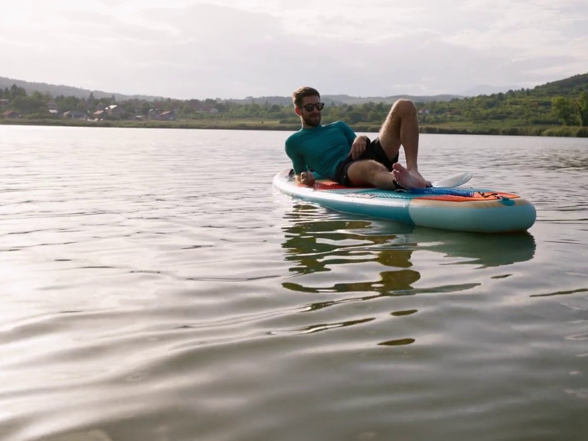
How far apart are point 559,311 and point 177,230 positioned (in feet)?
12.4

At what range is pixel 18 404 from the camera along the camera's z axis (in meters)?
2.27

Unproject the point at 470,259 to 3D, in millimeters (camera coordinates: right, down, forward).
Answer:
(1386, 306, 4767)

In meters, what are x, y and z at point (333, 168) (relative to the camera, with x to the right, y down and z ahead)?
(0.52, -0.69, 8.09)

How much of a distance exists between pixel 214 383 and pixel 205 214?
16.1ft

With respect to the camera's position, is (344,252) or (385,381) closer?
(385,381)

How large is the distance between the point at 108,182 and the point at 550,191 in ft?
24.5

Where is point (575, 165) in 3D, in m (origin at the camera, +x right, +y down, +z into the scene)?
(8.14, -1.60, 17.37)

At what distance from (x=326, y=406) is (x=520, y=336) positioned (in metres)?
1.22

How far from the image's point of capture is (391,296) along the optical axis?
3651 mm

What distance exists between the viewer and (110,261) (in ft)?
15.3

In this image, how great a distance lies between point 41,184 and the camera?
1029cm

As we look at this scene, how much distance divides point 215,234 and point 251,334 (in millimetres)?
2962

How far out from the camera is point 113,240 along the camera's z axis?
5.49 metres

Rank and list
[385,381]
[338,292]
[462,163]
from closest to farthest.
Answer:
[385,381] → [338,292] → [462,163]

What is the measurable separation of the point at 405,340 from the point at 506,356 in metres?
0.47

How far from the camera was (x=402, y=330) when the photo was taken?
3.03 m

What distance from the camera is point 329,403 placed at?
88.7 inches

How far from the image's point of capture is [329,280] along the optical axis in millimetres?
4067

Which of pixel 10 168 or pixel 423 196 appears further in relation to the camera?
pixel 10 168

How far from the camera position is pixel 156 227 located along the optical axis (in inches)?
244

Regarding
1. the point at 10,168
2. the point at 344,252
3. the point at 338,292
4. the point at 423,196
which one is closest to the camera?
the point at 338,292

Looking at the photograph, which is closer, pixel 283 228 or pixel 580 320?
pixel 580 320
